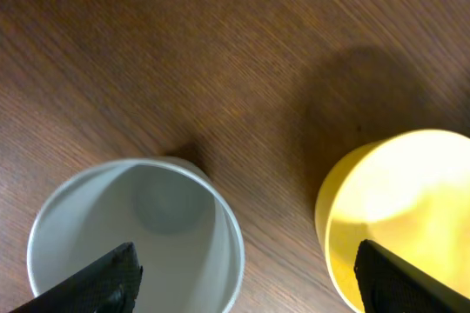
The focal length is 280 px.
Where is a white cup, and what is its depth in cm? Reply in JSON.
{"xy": [167, 209], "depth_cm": 18.6}
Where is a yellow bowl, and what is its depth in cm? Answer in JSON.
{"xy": [425, 200], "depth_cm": 20.8}
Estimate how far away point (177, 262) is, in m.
0.163
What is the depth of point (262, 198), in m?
0.196
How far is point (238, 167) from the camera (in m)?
0.191
